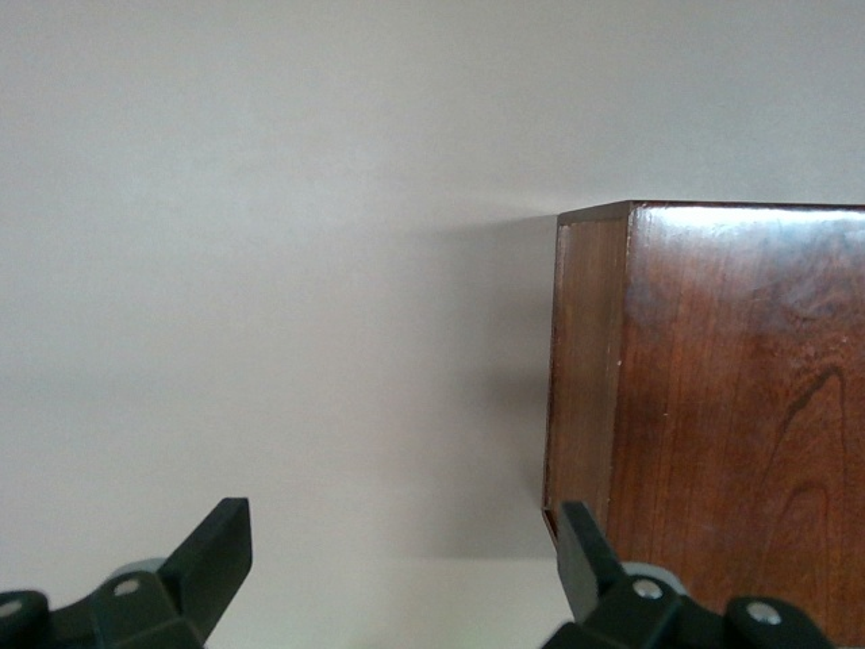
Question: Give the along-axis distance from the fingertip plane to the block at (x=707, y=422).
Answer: roughly 217 millimetres

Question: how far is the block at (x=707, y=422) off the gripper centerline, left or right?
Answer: right 209 millimetres

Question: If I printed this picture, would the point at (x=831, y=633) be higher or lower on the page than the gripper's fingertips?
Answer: lower

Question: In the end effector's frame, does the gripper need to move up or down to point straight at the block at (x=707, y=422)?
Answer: down

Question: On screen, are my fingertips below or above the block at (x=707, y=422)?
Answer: below

